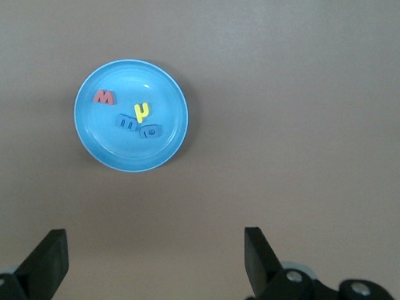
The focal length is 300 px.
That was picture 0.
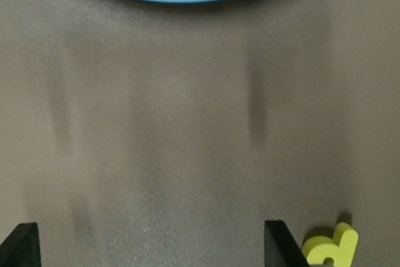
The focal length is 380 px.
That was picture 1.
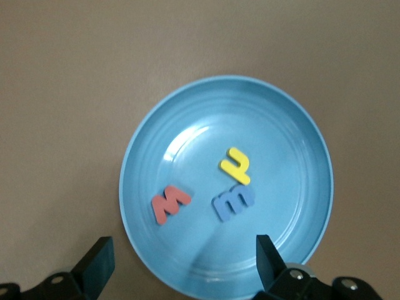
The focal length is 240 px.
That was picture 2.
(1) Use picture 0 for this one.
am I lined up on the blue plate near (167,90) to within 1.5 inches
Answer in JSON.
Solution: {"estimate": false}
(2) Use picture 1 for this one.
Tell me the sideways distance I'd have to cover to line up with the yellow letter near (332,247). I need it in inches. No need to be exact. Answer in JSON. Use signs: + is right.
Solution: {"right_in": 3}
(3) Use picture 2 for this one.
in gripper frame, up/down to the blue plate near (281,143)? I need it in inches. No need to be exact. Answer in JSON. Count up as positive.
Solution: {"up_in": 2}
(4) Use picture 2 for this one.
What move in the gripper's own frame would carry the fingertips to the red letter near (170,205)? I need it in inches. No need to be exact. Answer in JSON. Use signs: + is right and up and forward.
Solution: {"right_in": -1, "up_in": 0, "forward_in": 2}
